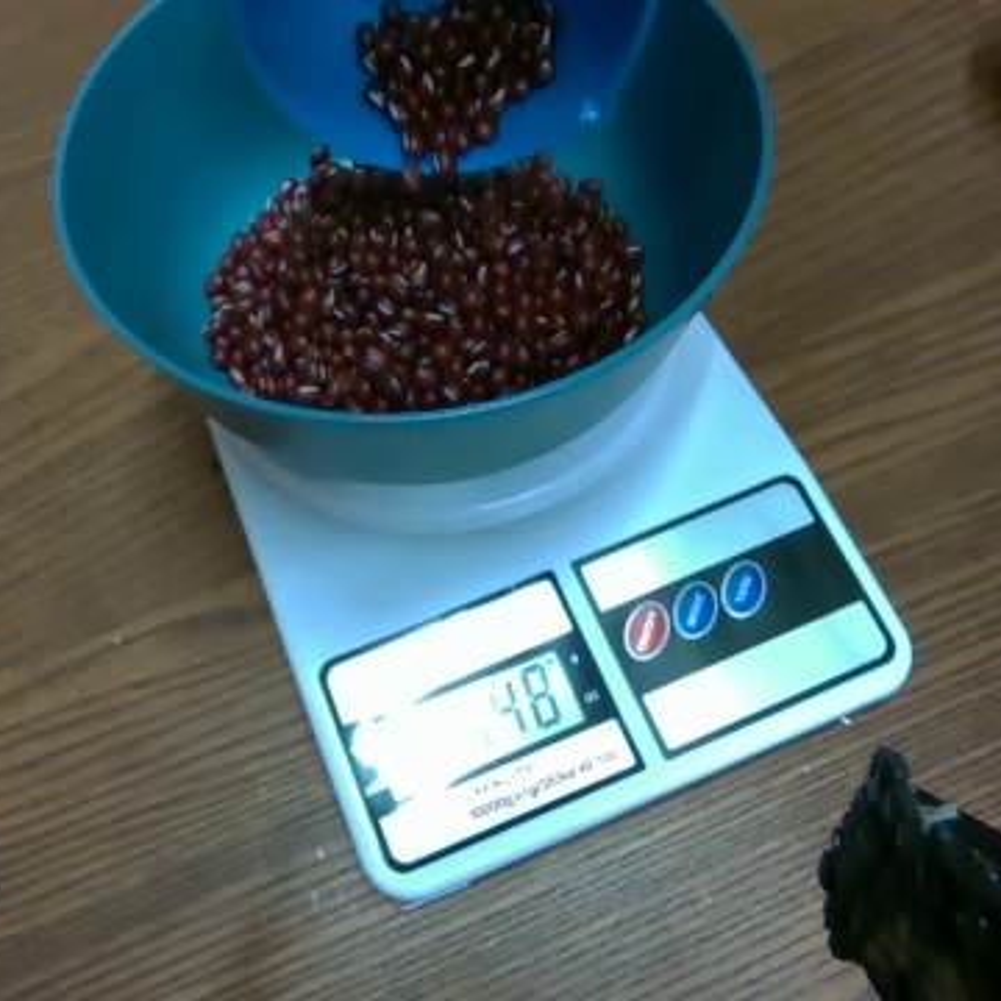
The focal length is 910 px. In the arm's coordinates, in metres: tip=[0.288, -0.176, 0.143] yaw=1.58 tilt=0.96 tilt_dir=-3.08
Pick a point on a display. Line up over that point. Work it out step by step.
Display: pixel (479, 715)
Where the gripper would land: (465, 921)
Error right in the picture ≈ 0.004 m
Error up in the picture ≈ 0.047 m
Picture right, in the arm's axes = (cos(yaw), sin(yaw)) = (cos(1.58), sin(1.58)) = (-0.009, 1.000)
Picture up, in the arm's axes = (-sin(yaw), cos(yaw)) = (-1.000, -0.009)
Move = error right * picture right + error up * picture up = 0.004 * (-0.009, 1.000) + 0.047 * (-1.000, -0.009) = (-0.047, 0.004) m
New position = tip + move = (0.288, -0.176) + (-0.047, 0.004) = (0.241, -0.172) m
Distance to move = sqrt((-0.047)^2 + 0.004^2) = 0.047 m
Lined up before moving (within 0.02 m)? 0.047 >= 0.02, so no
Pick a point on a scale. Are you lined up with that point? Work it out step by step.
Scale: pixel (774, 654)
Where the gripper would land: (465, 921)
Error right in the picture ≈ 0.081 m
Error up in the picture ≈ 0.061 m
Picture right, in the arm's axes = (cos(yaw), sin(yaw)) = (cos(1.58), sin(1.58)) = (-0.009, 1.000)
Picture up, in the arm's axes = (-sin(yaw), cos(yaw)) = (-1.000, -0.009)
Move = error right * picture right + error up * picture up = 0.081 * (-0.009, 1.000) + 0.061 * (-1.000, -0.009) = (-0.062, 0.080) m
New position = tip + move = (0.288, -0.176) + (-0.062, 0.080) = (0.226, -0.096) m
Distance to move = sqrt((-0.062)^2 + 0.080^2) = 0.101 m
Lined up (within 0.02 m)? 0.101 >= 0.02, so no
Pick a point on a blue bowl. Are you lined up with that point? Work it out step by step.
Blue bowl: pixel (134, 207)
Where the gripper would land: (465, 921)
Error right in the picture ≈ -0.082 m
Error up in the picture ≈ 0.167 m
Picture right, in the arm's axes = (cos(yaw), sin(yaw)) = (cos(1.58), sin(1.58)) = (-0.009, 1.000)
Picture up, in the arm's axes = (-sin(yaw), cos(yaw)) = (-1.000, -0.009)
Move = error right * picture right + error up * picture up = -0.082 * (-0.009, 1.000) + 0.167 * (-1.000, -0.009) = (-0.166, -0.084) m
New position = tip + move = (0.288, -0.176) + (-0.166, -0.084) = (0.122, -0.260) m
Distance to move = sqrt((-0.166)^2 + (-0.084)^2) = 0.186 m
Lined up (within 0.02 m)? 0.186 >= 0.02, so no
